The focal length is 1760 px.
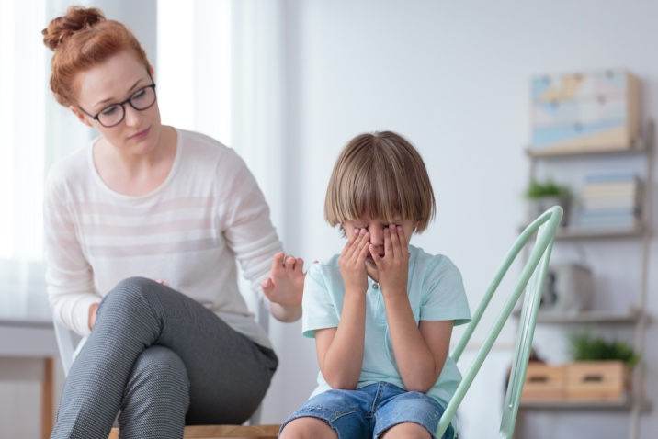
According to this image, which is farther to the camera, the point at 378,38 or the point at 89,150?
the point at 378,38

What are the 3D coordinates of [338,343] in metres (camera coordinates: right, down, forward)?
(0.01, 0.17, 2.41)

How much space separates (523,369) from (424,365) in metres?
0.17

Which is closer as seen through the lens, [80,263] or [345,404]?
[345,404]

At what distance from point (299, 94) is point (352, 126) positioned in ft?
1.22

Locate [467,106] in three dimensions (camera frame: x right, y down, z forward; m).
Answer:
(0.62, -0.50, 7.85)

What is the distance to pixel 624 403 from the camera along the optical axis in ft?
21.8

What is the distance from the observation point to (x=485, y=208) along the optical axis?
7.69 meters

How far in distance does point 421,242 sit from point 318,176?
0.72 m

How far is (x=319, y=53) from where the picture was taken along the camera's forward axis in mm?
8370

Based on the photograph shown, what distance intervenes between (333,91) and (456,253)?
3.55 feet

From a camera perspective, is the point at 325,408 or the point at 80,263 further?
the point at 80,263

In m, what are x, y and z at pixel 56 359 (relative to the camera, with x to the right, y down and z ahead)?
(-0.86, 0.44, 5.59)

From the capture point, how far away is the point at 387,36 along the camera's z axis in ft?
26.7

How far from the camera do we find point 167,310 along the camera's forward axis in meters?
2.88

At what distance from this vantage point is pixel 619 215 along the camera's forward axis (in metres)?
7.00

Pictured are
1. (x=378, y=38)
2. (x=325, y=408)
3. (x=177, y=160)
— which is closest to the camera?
(x=325, y=408)

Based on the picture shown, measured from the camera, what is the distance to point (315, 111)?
8.32 m

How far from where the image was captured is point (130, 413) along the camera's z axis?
105 inches

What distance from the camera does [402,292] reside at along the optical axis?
241 cm

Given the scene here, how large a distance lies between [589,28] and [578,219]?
0.90 meters

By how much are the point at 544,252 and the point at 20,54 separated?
2940 millimetres

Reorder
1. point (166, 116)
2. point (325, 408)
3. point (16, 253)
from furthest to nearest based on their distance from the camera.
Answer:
point (166, 116) → point (16, 253) → point (325, 408)
